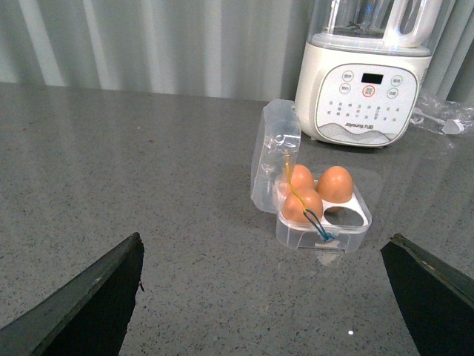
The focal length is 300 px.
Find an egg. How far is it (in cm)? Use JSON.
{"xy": [335, 187], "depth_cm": 33.7}
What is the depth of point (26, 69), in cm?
75.9
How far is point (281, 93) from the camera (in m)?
0.748
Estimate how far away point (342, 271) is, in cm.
29.4
